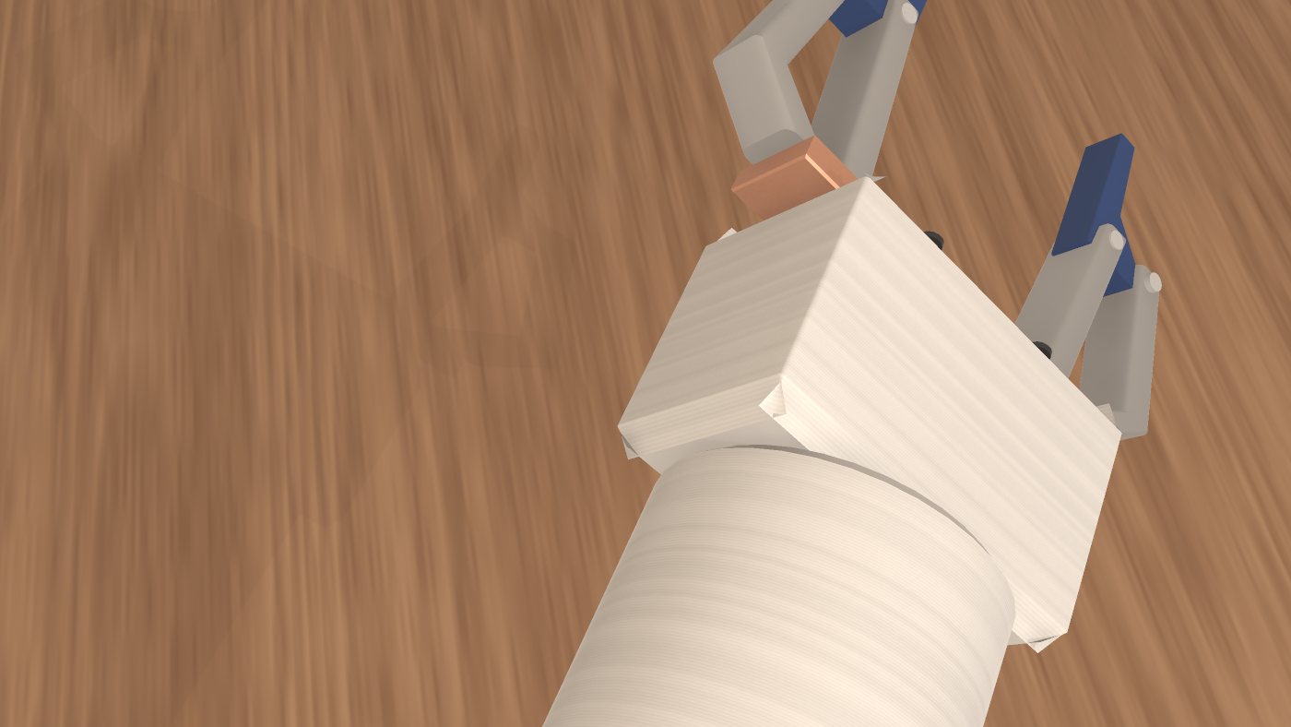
Question: From this vantage point, how far off is the spot at pixel (857, 681), in inches?
Answer: ~9.2 inches

Question: Along the viewing direction, how far away is the spot at pixel (1038, 595), in inches?
Answer: ~10.9 inches

Question: From where the camera stands, is the spot at pixel (677, 332) or the spot at pixel (611, 698) closer?
Answer: the spot at pixel (611, 698)

